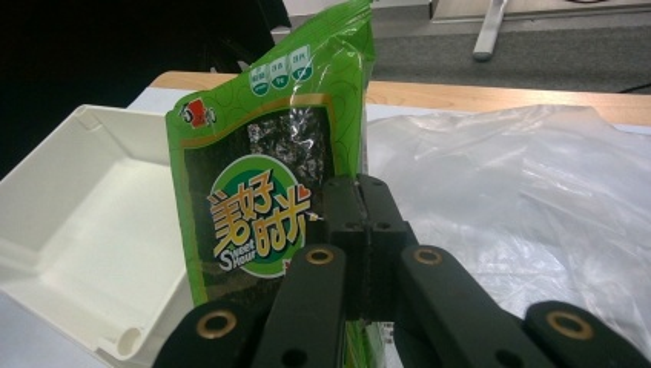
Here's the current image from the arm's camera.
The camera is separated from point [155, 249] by 34.0 centimeters.
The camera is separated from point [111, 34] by 102.0 centimeters.
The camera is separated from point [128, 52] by 107.6 centimeters.
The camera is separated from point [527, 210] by 25.0 centimeters.
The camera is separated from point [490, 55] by 125.7 centimeters.
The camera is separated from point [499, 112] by 20.8 centimeters.
